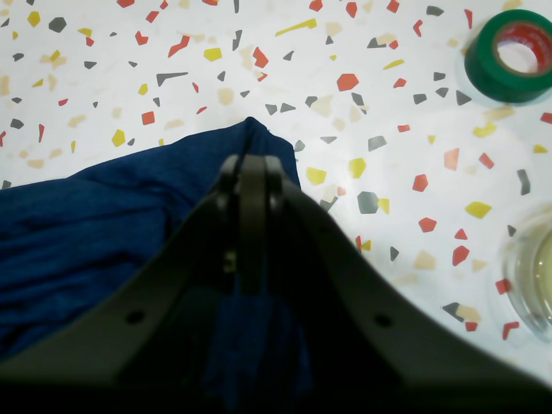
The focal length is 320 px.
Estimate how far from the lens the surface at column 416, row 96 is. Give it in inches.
8.2 inches
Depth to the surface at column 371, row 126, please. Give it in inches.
8.1 inches
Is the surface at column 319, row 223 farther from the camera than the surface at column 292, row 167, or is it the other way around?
the surface at column 292, row 167
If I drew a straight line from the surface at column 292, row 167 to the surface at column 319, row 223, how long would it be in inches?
4.7 inches
